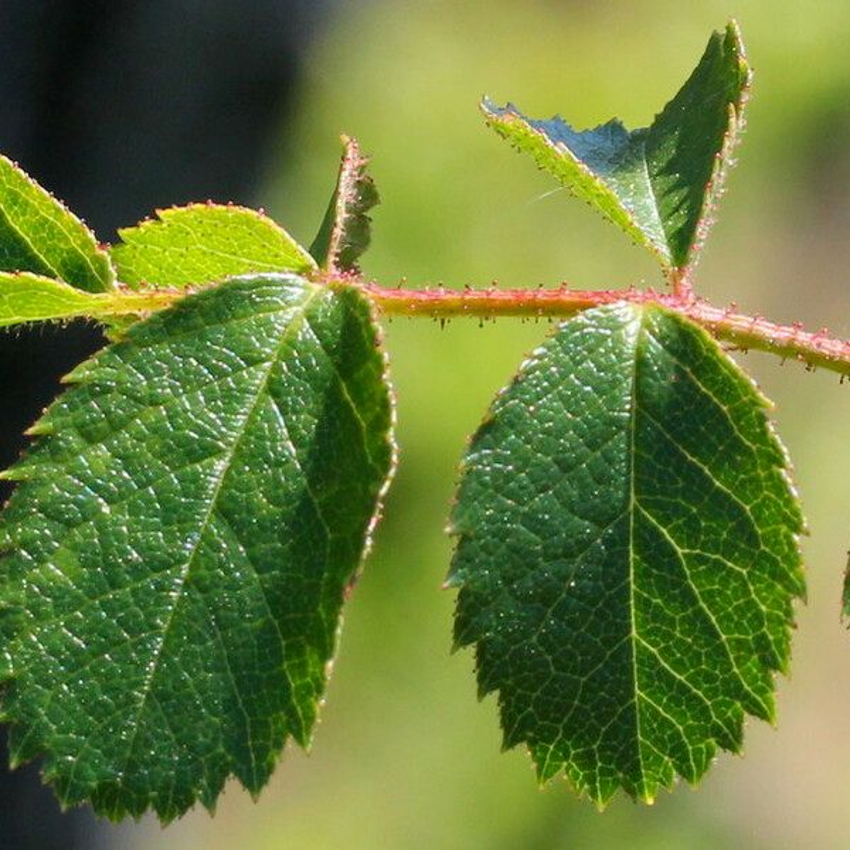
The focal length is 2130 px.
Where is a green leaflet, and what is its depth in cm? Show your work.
Position in the image: (628, 551)
Endpoints: (628, 305), (628, 789)
Size in pixels = 789 - 305 = 484 px
Real size ≈ 2.0 cm
Distance from the camera = focal length × real size / size in pixels = 2130 × 2.0 / 484 = 8.8 cm
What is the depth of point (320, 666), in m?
0.084
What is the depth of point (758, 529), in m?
0.087
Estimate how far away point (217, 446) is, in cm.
8.7
